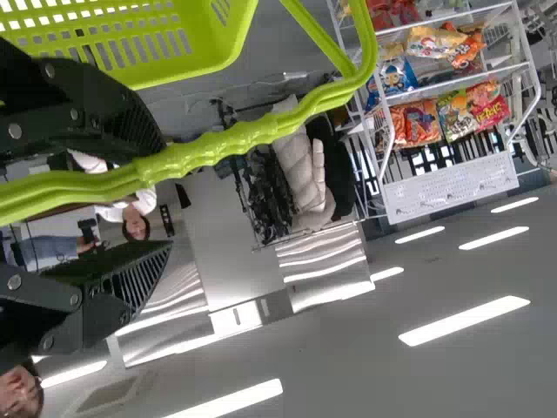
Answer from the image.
what depth is the point at (432, 273) at
Tell me briefly. Close to 4.96 metres.
Nearer to camera: the point at (150, 371), or the point at (452, 380)? Answer in a sentence. Pretty sure it's the point at (452, 380).
How far back from the lens is the point at (71, 368)? Tell me briefly. Approximately 4.59 metres.
Could you check if the point at (236, 239) is closer to the camera than 2 metres? no
Estimate how far from the lens the point at (543, 276) is. Answer in a sentence. Its depth is about 3.68 metres.
Measure the straight-line distance from the point at (342, 108) to the point at (150, 371). Tell me briefly. ~3.84 metres
What's the depth of the point at (342, 108) in this frame? Answer in a sentence. The depth is 3.84 metres.
